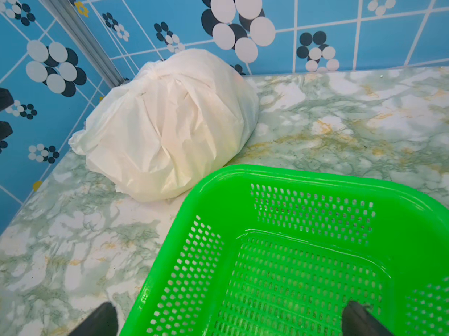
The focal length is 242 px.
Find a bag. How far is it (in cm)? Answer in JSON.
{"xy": [169, 126], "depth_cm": 35.4}
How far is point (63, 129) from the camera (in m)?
0.690
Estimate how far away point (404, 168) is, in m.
0.322
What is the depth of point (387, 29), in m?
0.408
